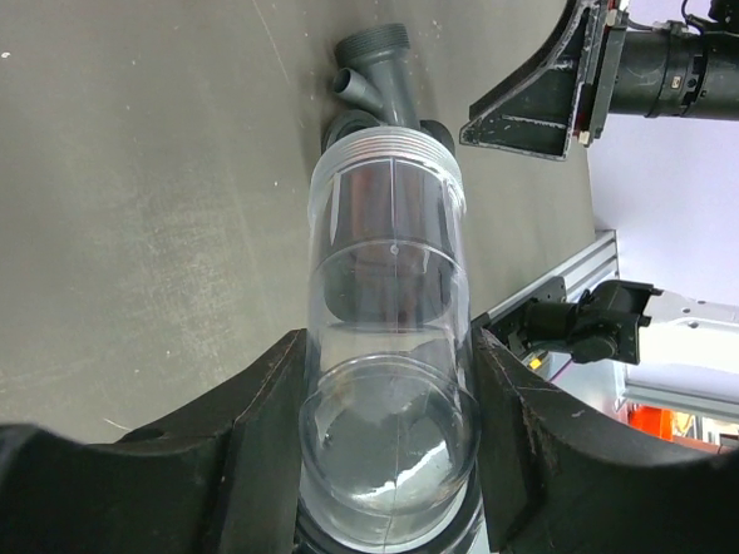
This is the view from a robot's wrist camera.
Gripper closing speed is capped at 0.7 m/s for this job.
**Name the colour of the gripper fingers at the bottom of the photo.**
black

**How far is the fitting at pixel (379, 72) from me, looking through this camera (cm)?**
The fitting at pixel (379, 72) has a depth from the camera of 37.9 cm.

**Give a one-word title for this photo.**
Grasping

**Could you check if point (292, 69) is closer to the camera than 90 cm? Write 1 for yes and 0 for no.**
1

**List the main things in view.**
clear cylinder, grey pipe fitting, black gripper fingers, robot parts, table

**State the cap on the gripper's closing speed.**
0.7 m/s

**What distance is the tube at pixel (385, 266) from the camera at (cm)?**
The estimated depth of the tube at pixel (385, 266) from the camera is 13.2 cm.

